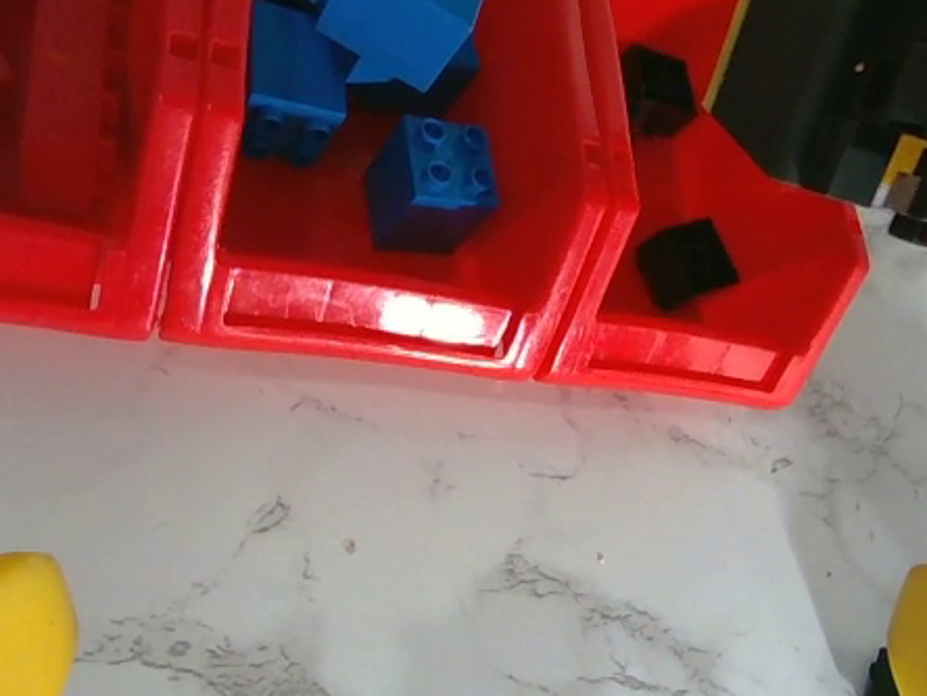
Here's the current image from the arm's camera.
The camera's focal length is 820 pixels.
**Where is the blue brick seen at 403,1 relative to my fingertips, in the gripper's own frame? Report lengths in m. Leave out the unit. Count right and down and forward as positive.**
[-0.024, -0.045, 0.177]

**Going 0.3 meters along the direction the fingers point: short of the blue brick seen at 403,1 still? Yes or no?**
no

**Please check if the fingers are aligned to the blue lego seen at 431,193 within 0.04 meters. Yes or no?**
yes

